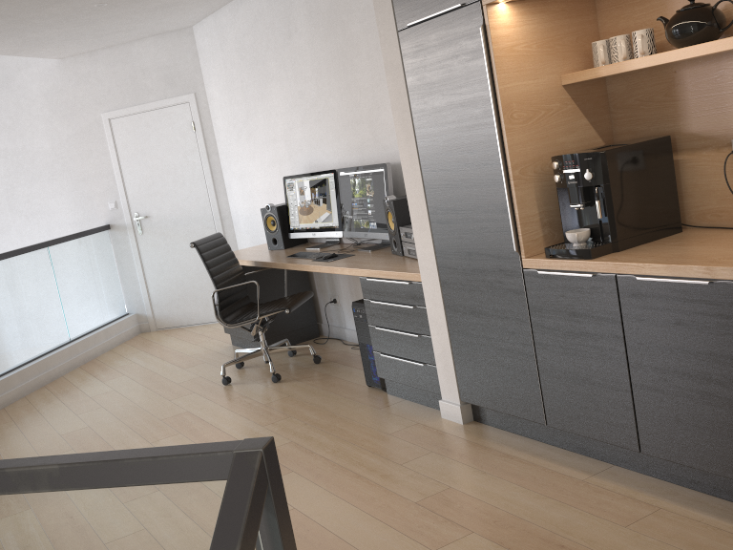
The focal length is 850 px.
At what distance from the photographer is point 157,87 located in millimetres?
7666

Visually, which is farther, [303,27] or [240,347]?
[240,347]

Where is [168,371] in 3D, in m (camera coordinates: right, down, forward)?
(-1.51, 0.74, 6.38)

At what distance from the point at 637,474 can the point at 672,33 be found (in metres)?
1.65

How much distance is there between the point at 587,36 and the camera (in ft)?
11.9

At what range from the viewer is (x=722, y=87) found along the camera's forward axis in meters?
3.25

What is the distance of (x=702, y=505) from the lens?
2989 mm

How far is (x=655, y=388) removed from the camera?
3083 mm

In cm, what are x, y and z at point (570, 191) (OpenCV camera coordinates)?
(80, -33, 336)

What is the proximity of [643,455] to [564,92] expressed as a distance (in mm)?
1504

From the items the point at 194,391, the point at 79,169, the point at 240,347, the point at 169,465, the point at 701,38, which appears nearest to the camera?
the point at 169,465

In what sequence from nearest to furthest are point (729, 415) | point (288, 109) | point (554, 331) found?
1. point (729, 415)
2. point (554, 331)
3. point (288, 109)

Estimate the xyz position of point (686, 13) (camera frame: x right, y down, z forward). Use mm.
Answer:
(1132, -924, 3049)

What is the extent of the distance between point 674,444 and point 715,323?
1.72 ft

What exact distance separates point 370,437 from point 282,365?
1.87 meters

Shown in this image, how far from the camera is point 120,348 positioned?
7637 millimetres

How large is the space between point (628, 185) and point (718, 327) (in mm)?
728

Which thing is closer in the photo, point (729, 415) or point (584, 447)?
point (729, 415)

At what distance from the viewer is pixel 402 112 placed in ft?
13.1

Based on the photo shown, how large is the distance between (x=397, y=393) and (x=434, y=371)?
20.8 inches

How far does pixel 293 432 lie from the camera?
4500 mm

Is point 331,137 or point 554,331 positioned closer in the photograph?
point 554,331

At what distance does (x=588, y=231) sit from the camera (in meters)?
3.33
